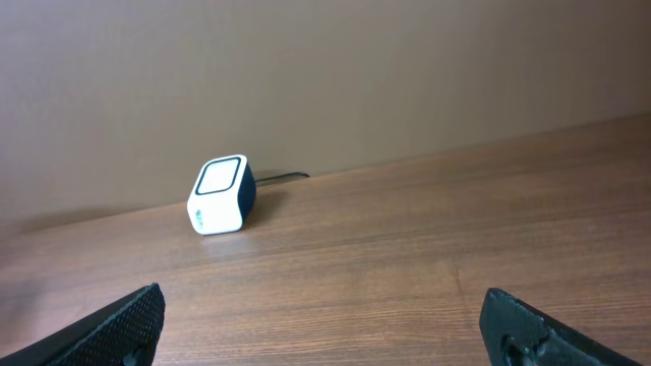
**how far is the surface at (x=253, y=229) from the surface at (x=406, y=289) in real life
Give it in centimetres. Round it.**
About 27 cm.

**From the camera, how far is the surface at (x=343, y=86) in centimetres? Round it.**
About 56 cm.

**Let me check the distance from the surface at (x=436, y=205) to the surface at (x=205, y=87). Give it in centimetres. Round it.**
About 44 cm.

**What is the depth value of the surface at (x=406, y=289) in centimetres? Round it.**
About 33 cm.

